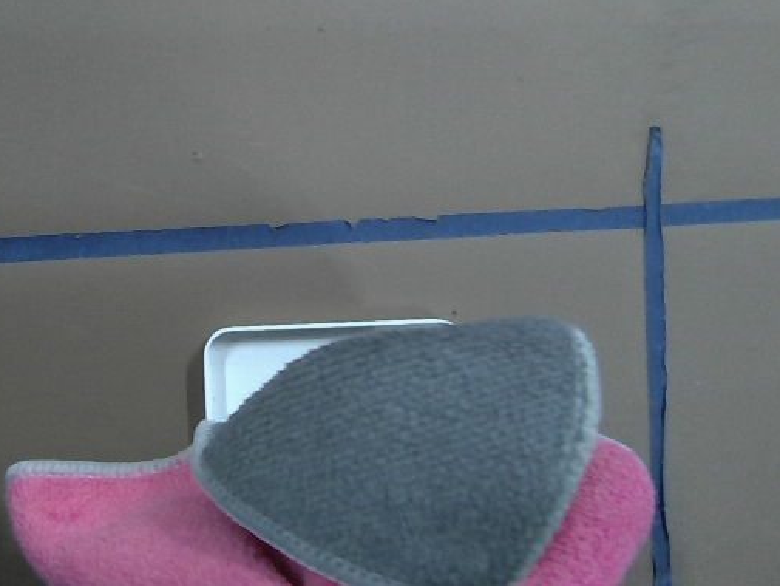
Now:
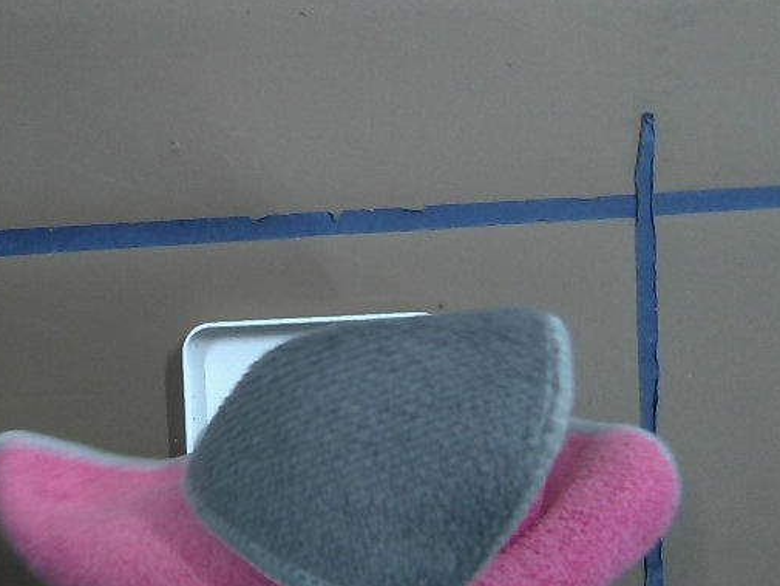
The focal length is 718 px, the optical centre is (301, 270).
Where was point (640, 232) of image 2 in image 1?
[648, 242]
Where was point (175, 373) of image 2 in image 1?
[196, 376]
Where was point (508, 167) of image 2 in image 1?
[520, 178]
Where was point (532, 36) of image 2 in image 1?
[543, 52]
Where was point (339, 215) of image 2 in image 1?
[355, 224]
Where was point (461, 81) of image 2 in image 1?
[474, 94]
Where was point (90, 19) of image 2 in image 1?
[118, 34]
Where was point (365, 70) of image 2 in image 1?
[381, 84]
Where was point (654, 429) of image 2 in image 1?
[662, 435]
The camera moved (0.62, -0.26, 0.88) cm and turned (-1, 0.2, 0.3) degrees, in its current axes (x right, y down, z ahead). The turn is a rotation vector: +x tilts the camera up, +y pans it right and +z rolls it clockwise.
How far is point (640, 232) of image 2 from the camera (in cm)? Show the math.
Same point in image 1: (648, 242)
Lens distortion: small
Corrected for the turn = (648, 242) rotated by (1, -0.2, -0.3) degrees = (645, 228)
Parallax in x = 645 − 640 = 5 px, too small to triangulate
Depth ≈ 30.9 cm
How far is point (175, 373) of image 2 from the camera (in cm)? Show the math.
Same point in image 1: (196, 376)
Lens distortion: small
Corrected for the turn = (196, 376) rotated by (1, -0.2, -0.3) degrees = (194, 364)
Parallax in x = 194 − 175 = 19 px
Pixels from centre = 194 − 301 = -107 px
Depth = (focal length × move right − pixels from centre × move ahead) / parallax = (718 × 0.62 − (-107) × 0.88) / 19 = (445.16 − (-94.16)) / 19 = 539.32 / 19 = 28.4 cm
